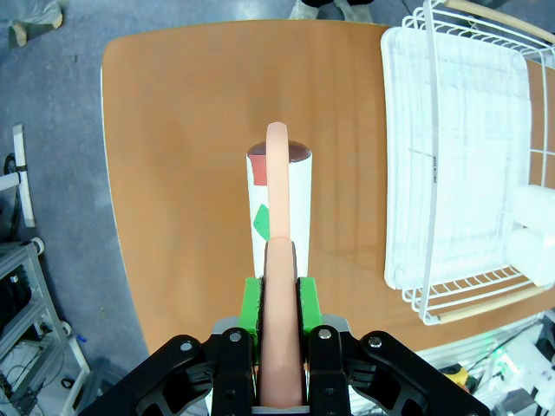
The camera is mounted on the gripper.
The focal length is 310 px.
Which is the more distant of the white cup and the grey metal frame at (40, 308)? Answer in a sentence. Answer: Checking the white cup against the grey metal frame at (40, 308), the farther from the camera turns out to be the grey metal frame.
